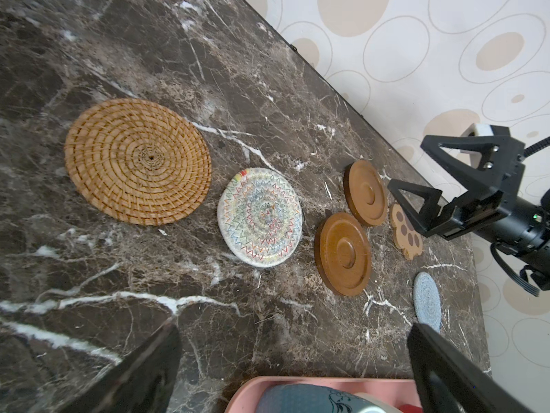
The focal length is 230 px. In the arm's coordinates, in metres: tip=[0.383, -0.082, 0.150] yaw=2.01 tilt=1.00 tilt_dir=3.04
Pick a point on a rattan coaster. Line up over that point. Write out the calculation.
Rattan coaster: at (136, 152)
Where the gripper would land: (188, 318)
Gap right in the picture ≈ -0.062 m
Gap up in the picture ≈ 0.124 m
Picture right, in the arm's axes = (cos(yaw), sin(yaw)) = (cos(2.01), sin(2.01)) = (-0.425, 0.905)
Picture up, in the arm's axes = (-sin(yaw), cos(yaw)) = (-0.905, -0.425)
Move = gap right · picture right + gap up · picture up = -0.062 · (-0.425, 0.905) + 0.124 · (-0.905, -0.425) = (-0.086, -0.109) m
Goal = tip + move = (0.383, -0.082) + (-0.086, -0.109) = (0.297, -0.191) m
Distance to move = √((-0.086)² + (-0.109)²) = 0.139 m
Already lined up (within 0.02 m)? 0.139 ≥ 0.02, so no
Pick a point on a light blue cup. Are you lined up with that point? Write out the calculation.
Light blue cup: at (285, 398)
Where the gripper would land: (188, 318)
Gap right in the picture ≈ 0.072 m
Gap up in the picture ≈ -0.057 m
Picture right, in the arm's axes = (cos(yaw), sin(yaw)) = (cos(2.01), sin(2.01)) = (-0.425, 0.905)
Picture up, in the arm's axes = (-sin(yaw), cos(yaw)) = (-0.905, -0.425)
Move = gap right · picture right + gap up · picture up = 0.072 · (-0.425, 0.905) + (-0.057) · (-0.905, -0.425) = (0.021, 0.089) m
Goal = tip + move = (0.383, -0.082) + (0.021, 0.089) = (0.404, 0.007) m
Distance to move = √(0.021² + 0.089²) = 0.091 m
Lined up (within 0.02 m)? 0.091 ≥ 0.02, so no
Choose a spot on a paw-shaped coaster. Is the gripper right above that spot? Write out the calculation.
Paw-shaped coaster: at (406, 237)
Where the gripper would land: (188, 318)
Gap right in the picture ≈ 0.387 m
Gap up in the picture ≈ 0.115 m
Picture right, in the arm's axes = (cos(yaw), sin(yaw)) = (cos(2.01), sin(2.01)) = (-0.425, 0.905)
Picture up, in the arm's axes = (-sin(yaw), cos(yaw)) = (-0.905, -0.425)
Move = gap right · picture right + gap up · picture up = 0.387 · (-0.425, 0.905) + 0.115 · (-0.905, -0.425) = (-0.269, 0.301) m
Goal = tip + move = (0.383, -0.082) + (-0.269, 0.301) = (0.114, 0.219) m
Distance to move = √((-0.269)² + 0.301²) = 0.404 m
Lined up (within 0.02 m)? 0.404 ≥ 0.02, so no
